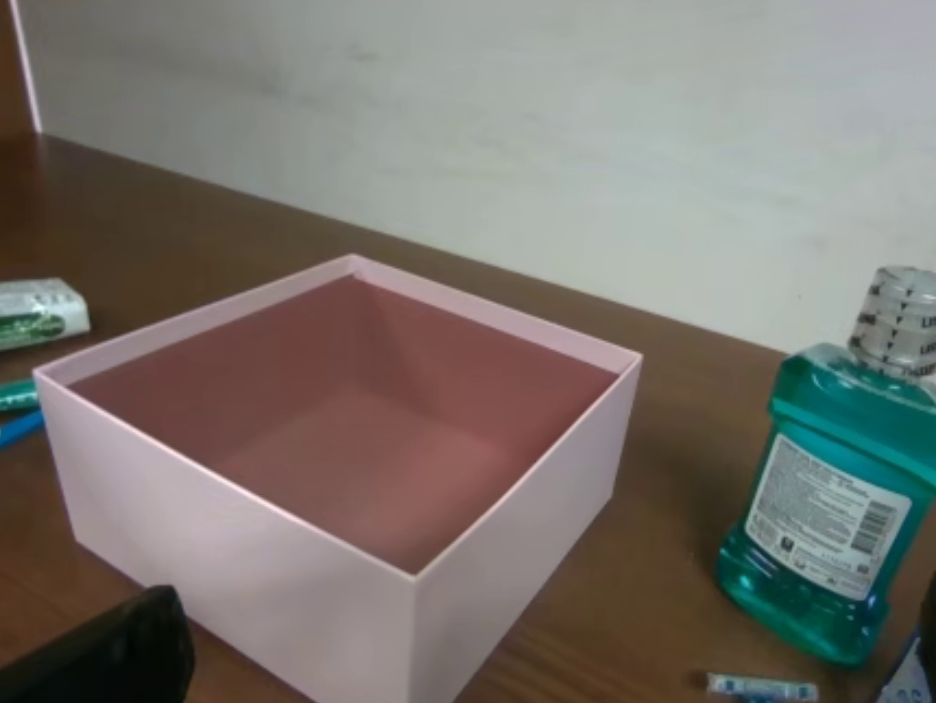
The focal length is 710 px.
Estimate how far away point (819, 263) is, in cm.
57.1
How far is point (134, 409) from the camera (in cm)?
32.8
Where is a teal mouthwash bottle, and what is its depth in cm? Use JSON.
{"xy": [873, 433], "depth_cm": 26.6}
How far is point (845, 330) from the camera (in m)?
0.58
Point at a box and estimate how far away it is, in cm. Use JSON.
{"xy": [341, 442], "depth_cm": 41.9}
